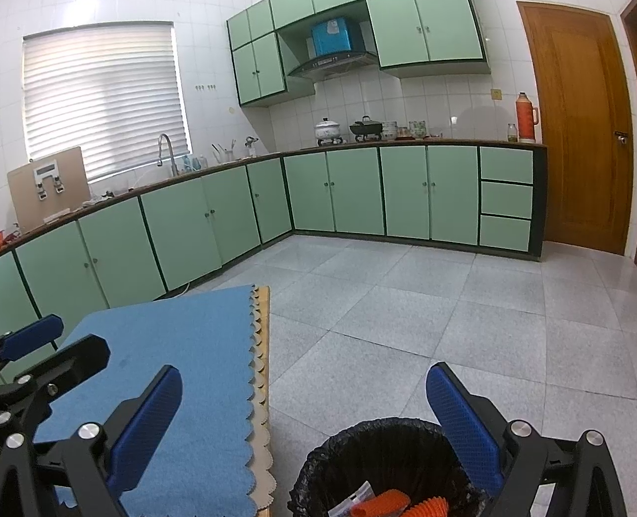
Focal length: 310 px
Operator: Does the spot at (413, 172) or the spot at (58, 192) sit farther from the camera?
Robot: spot at (413, 172)
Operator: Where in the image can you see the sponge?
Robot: No sponge in this image
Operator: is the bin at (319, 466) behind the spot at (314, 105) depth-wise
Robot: No
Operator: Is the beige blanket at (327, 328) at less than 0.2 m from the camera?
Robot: Not visible
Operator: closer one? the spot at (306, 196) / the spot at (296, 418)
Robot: spot at (296, 418)
